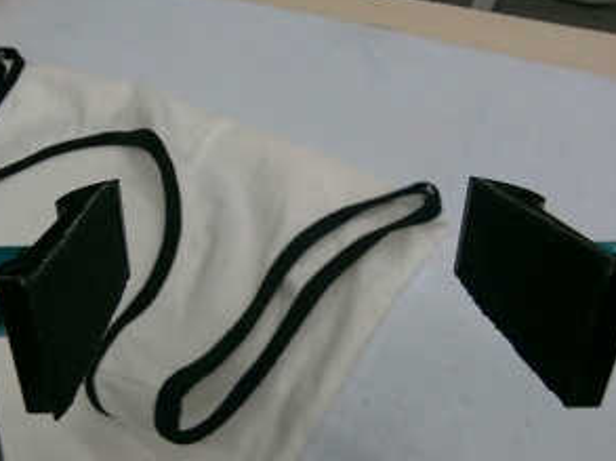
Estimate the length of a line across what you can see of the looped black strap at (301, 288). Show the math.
True size ≈ 17.0 cm
Edge pixels: (157, 429), (406, 187)
Size in the image = √((406 − 157)² + (429 − 187)²) = 347 px
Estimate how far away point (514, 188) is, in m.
0.092
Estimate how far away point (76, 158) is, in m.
0.294
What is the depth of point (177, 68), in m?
0.345
